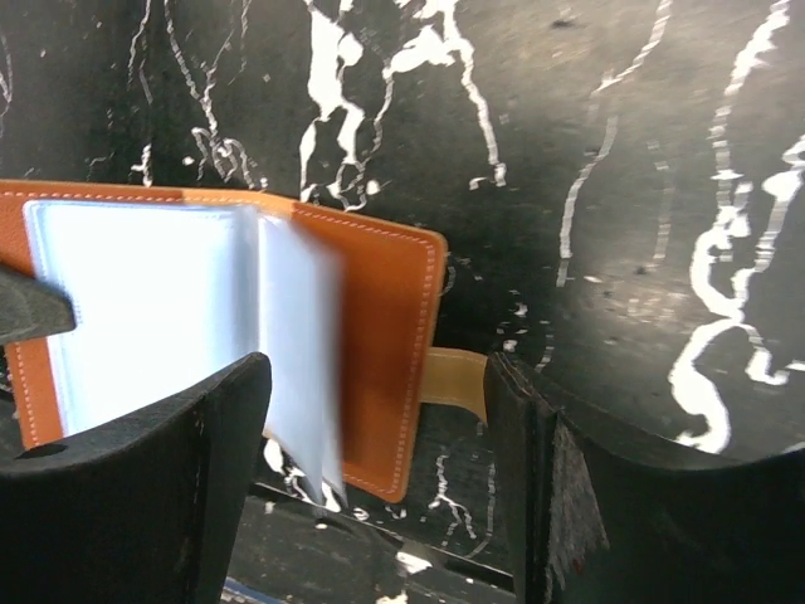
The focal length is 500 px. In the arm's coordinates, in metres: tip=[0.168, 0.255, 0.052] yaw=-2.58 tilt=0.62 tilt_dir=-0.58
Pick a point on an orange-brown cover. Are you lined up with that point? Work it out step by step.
Orange-brown cover: at (393, 261)
Going straight down, the gripper lands at: (397, 335)
Gap right in the image: about -0.002 m
Gap up in the image: about 0.026 m
Image right, in the arm's axes = (cos(yaw), sin(yaw)) = (cos(-2.58), sin(-2.58)) = (-0.846, -0.533)
Image up, in the arm's axes = (-sin(yaw), cos(yaw)) = (0.533, -0.846)
Move = gap right * image right + gap up * image up = -0.002 * (-0.846, -0.533) + 0.026 * (0.533, -0.846) = (0.016, -0.021) m
Goal = tip + move = (0.168, 0.255) + (0.016, -0.021) = (0.184, 0.234) m
Distance to move = sqrt(0.016^2 + (-0.021)^2) = 0.026 m
Lined up (within 0.02 m)? 0.026 >= 0.02, so no
